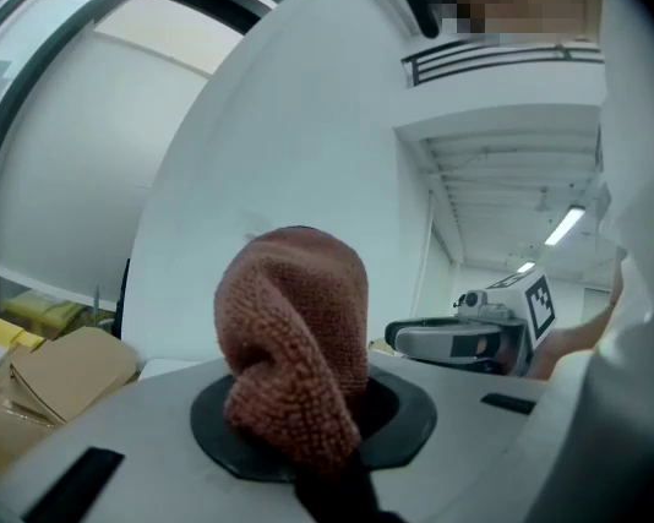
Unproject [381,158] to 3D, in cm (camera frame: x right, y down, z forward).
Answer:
(39.5, -71.7, 118.3)

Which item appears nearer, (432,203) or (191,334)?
(191,334)

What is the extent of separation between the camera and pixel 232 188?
1.762 feet

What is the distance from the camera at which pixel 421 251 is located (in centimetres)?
204.5

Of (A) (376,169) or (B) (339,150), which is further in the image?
(A) (376,169)

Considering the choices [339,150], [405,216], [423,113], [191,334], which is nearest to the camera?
[191,334]

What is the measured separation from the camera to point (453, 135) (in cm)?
137.3

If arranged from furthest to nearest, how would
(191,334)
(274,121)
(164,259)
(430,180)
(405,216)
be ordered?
(430,180) → (405,216) → (274,121) → (191,334) → (164,259)

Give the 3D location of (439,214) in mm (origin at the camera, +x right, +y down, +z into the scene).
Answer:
(1700, -685, 2561)

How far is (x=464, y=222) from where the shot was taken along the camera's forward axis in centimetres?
286.3

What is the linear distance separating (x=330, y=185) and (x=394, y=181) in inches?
30.08

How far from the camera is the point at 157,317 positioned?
0.408 metres

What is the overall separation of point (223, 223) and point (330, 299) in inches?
23.41

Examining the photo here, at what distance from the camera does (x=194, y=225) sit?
1.538ft

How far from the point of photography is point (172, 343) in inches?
17.49

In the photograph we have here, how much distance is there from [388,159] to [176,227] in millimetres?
1395

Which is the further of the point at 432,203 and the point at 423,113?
the point at 432,203

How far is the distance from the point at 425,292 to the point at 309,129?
3.166 m

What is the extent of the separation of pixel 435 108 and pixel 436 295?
146.28 inches

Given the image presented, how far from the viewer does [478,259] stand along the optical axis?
4147mm

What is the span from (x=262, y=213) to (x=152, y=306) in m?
0.478

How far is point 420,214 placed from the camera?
6.184ft

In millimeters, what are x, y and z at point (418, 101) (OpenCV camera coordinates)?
(758, -1251, 1112)
